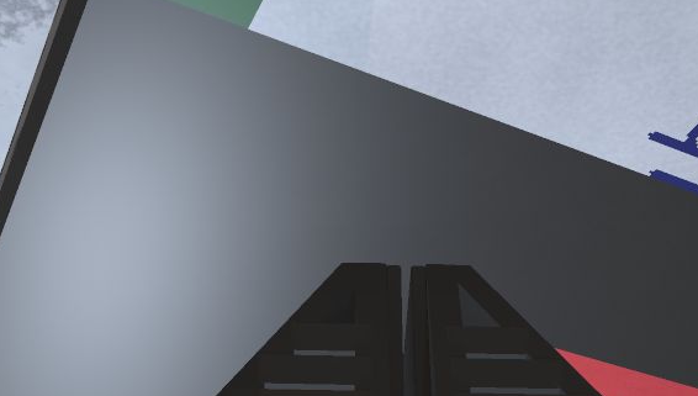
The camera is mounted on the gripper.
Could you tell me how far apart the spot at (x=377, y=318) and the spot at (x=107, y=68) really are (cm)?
My estimate is 4.6 cm.
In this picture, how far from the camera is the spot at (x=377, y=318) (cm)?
Roughly 10.2 cm from the viewpoint.
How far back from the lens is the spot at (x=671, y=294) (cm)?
The spot at (x=671, y=294) sits about 15.7 cm away.
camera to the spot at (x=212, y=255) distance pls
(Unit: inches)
Around 5.8 in.
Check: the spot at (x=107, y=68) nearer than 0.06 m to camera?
No
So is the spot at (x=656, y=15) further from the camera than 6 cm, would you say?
Yes
